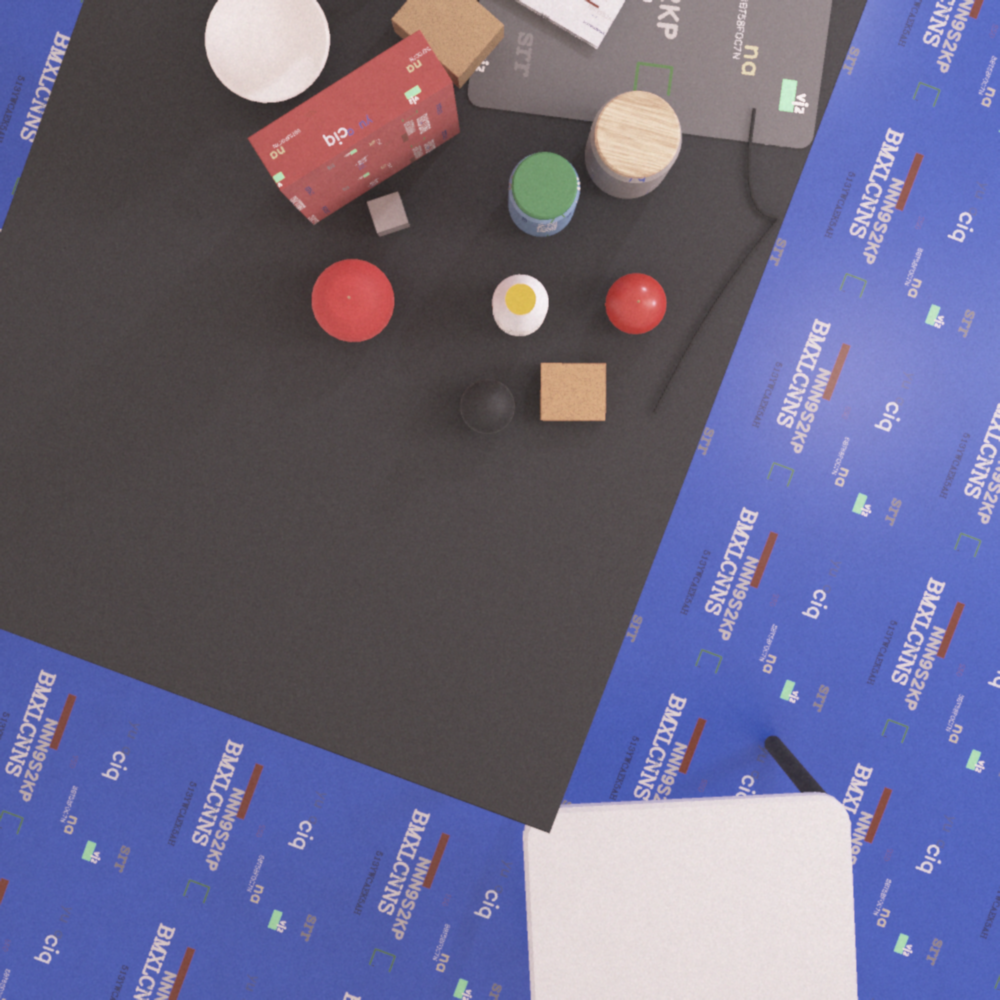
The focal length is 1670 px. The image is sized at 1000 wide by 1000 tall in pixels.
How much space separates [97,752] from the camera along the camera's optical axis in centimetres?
270.1

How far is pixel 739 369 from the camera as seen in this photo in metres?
2.669

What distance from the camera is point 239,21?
1732mm

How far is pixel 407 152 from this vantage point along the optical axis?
1675mm

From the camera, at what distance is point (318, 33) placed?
5.654 feet

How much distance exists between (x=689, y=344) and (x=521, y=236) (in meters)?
0.209

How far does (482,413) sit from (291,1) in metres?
0.471

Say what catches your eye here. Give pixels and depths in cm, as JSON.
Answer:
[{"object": "bottle", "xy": [520, 305], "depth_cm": 159.3}]

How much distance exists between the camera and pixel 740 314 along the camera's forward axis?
1.751 m

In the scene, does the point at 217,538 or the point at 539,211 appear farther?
the point at 217,538

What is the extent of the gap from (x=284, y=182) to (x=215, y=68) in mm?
295

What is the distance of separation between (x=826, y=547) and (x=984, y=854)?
0.562m

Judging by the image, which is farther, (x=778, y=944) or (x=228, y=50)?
(x=778, y=944)

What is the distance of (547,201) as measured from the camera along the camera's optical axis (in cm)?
160.7

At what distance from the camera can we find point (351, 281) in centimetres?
167.6

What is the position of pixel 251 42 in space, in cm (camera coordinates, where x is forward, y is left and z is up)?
(173.5, 25.8, 47.5)

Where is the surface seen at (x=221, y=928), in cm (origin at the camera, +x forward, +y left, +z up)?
(271.5, 45.2, -69.6)

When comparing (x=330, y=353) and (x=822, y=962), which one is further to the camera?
(x=822, y=962)
